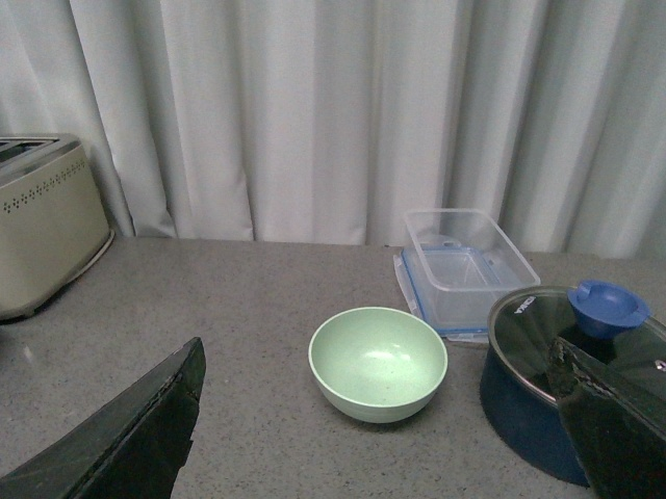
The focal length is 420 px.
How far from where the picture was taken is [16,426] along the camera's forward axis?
40.3 cm

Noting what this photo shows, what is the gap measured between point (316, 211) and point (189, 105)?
244 mm

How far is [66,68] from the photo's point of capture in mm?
578

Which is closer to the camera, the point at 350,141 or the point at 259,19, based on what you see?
the point at 259,19

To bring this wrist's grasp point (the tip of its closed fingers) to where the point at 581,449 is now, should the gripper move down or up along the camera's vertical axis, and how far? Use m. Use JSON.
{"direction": "down", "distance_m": 0.019}

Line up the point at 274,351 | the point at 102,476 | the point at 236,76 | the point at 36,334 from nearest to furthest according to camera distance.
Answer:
the point at 102,476 < the point at 274,351 < the point at 36,334 < the point at 236,76

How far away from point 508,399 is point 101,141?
65.5 centimetres

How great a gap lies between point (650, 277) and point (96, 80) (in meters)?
0.851

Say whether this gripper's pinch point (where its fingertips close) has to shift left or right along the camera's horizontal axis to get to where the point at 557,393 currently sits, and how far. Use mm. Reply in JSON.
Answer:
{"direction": "right", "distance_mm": 45}

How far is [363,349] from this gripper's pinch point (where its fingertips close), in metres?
0.373

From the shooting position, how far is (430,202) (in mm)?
657

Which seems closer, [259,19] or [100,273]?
[259,19]

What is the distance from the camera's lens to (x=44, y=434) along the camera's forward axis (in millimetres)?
394

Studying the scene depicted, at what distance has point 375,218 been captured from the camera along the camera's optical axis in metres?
0.695

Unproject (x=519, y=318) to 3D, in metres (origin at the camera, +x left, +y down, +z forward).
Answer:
(-0.183, 0.063, 0.405)

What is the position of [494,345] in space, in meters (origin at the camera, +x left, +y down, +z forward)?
(-0.144, 0.081, 0.369)

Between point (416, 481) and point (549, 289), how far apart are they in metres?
0.228

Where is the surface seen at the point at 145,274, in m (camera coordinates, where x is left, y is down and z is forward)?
(0.291, 0.031, 0.638)

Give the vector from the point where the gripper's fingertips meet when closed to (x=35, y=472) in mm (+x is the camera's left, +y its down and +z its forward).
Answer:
(54, 11, -37)

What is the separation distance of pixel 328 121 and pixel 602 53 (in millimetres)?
369

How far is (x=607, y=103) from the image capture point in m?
0.575

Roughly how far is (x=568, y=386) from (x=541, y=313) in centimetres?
35.5

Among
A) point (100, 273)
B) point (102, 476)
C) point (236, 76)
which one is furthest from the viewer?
point (100, 273)

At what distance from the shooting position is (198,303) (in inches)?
22.44

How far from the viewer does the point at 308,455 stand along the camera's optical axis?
1.214 ft

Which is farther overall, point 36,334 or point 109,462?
point 36,334

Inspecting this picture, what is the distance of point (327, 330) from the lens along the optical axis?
1.437 feet
